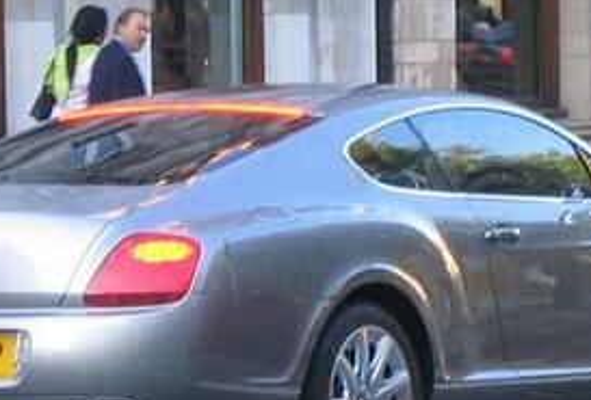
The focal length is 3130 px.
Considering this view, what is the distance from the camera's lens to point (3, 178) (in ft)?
35.1

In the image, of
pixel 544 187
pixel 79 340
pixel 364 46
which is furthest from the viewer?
pixel 364 46

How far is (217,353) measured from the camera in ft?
32.4

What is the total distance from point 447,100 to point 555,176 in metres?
0.55

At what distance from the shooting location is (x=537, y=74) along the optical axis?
84.7 ft

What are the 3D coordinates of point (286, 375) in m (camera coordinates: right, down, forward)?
(-0.03, 0.56, 10.05)

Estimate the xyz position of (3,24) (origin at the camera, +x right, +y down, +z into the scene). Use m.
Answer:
(-2.00, -1.20, 21.39)

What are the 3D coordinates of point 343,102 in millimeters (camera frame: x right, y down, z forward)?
(168, -344, 11036)

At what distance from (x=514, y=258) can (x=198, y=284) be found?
1679mm

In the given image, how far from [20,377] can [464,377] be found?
5.92 ft

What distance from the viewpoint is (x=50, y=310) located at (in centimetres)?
983

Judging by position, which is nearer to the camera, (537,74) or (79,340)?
(79,340)

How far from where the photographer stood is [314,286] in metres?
10.1

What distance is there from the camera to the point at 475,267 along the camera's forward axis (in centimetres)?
1092

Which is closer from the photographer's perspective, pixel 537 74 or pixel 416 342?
pixel 416 342

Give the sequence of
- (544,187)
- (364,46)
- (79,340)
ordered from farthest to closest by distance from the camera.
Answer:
(364,46) → (544,187) → (79,340)

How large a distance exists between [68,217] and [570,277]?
7.31ft

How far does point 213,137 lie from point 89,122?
75 cm

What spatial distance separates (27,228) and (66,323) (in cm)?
37

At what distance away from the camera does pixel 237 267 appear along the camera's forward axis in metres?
9.93

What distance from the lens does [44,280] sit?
9.84 meters

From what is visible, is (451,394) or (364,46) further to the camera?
(364,46)

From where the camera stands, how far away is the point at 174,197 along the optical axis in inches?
396
